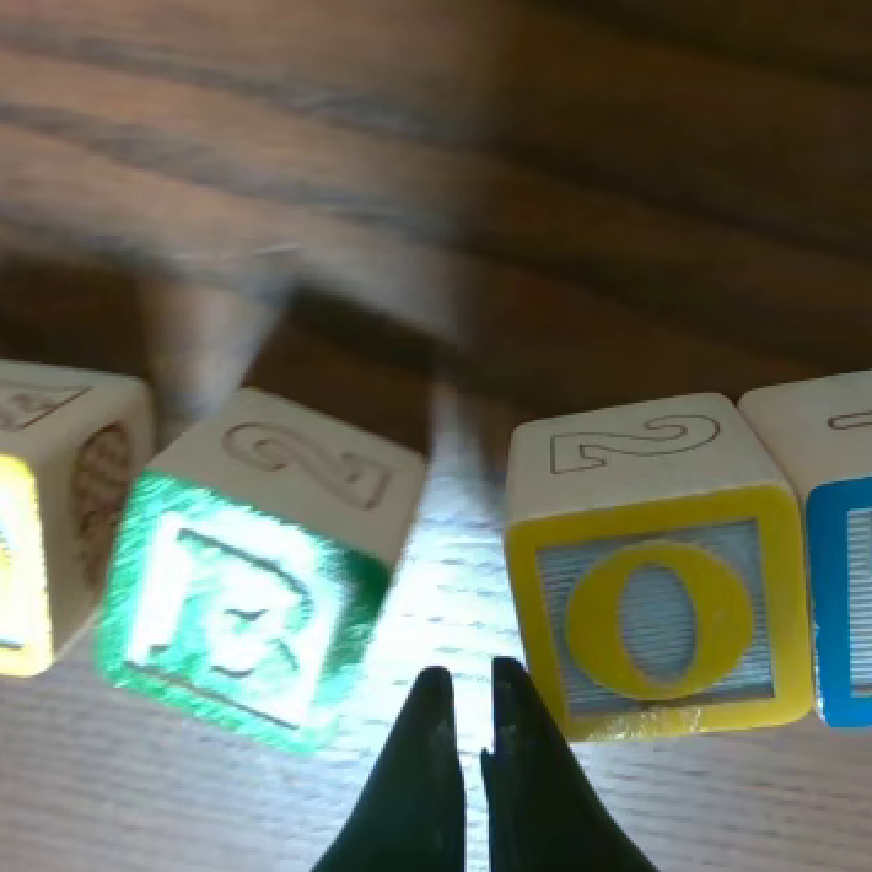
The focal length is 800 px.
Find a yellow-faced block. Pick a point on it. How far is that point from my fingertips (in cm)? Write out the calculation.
Where the fingertips would meet: pixel (448, 731), depth ≈ 9.5 cm
Yellow-faced block: pixel (657, 566), depth ≈ 8.1 cm
Ahead = object depth - fingertip depth = 8.1 - 9.5 = -1.4 cm
Right of the fingertips ≈ 2.1 cm
Down from the fingertips ≈ -2.2 cm
Distance = √(ahead² + right² + down²) = √((-1.4)² + 2.1² + (-2.2)²) = 3.3 cm
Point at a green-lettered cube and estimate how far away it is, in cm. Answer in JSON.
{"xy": [268, 517], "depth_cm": 8.6}
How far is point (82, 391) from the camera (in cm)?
10.6
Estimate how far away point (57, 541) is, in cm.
9.4
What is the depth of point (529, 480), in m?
0.09
